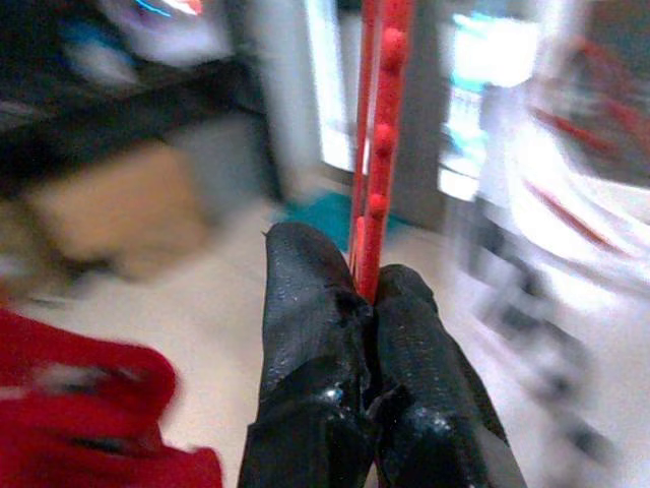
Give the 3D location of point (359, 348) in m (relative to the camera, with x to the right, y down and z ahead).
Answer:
(0.005, 0.017, 0.064)

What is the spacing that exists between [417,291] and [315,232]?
29mm

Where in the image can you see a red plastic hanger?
(379, 154)

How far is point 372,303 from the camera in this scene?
76 mm

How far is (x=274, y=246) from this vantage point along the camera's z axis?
9.0 centimetres

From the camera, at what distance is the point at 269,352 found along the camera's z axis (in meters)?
0.066

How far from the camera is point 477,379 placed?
2.55 inches

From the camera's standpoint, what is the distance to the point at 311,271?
0.256ft

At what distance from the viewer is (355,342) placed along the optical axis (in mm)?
64

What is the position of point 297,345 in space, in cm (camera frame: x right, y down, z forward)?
(-0.5, 1.7, 6.4)

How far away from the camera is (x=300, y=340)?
0.064 metres

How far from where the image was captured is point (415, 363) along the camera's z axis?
0.062 m
